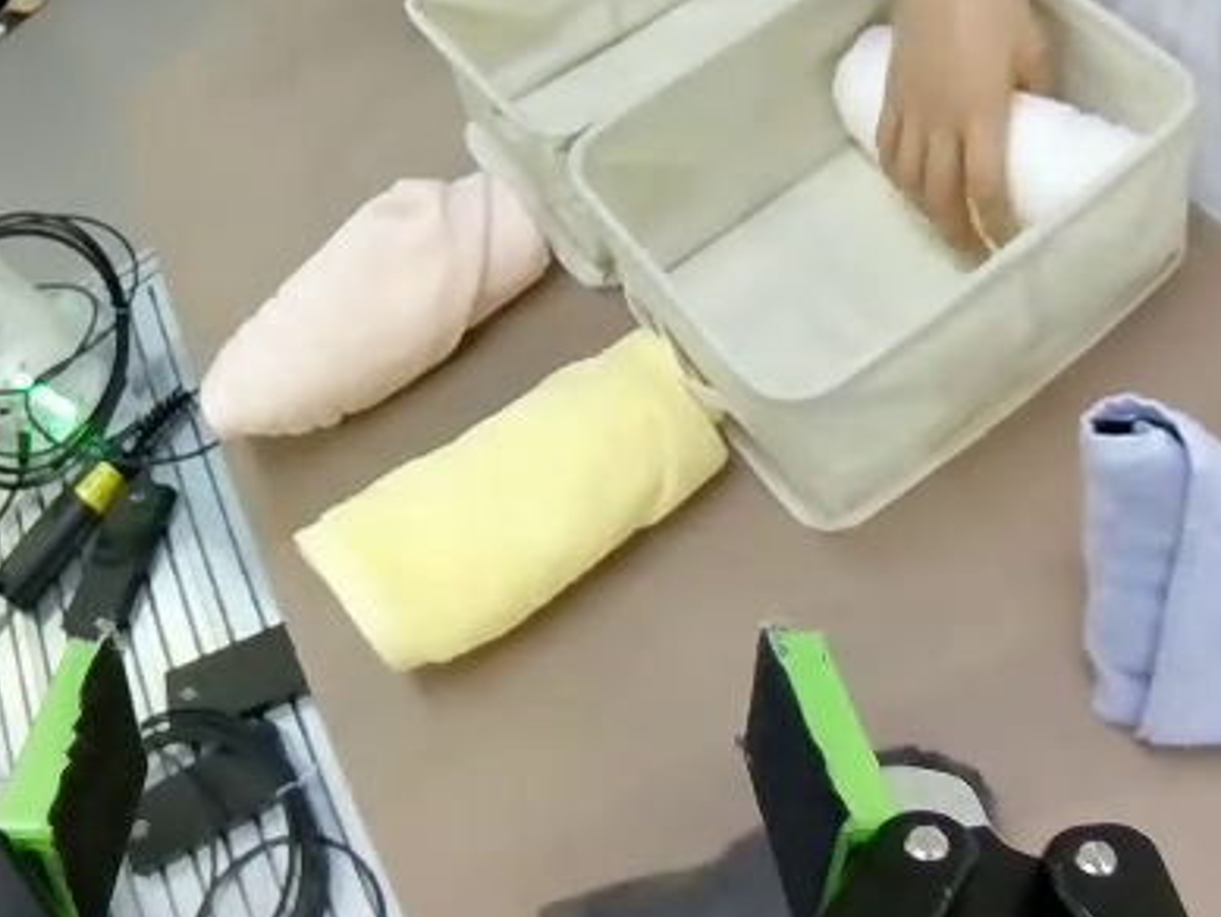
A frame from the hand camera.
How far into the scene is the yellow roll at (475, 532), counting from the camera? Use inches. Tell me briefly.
22.6 inches, roughly.
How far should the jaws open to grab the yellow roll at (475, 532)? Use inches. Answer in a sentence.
It's about 3.9 inches across.
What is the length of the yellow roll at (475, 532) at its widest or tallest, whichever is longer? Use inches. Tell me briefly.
Estimated 8.3 inches.
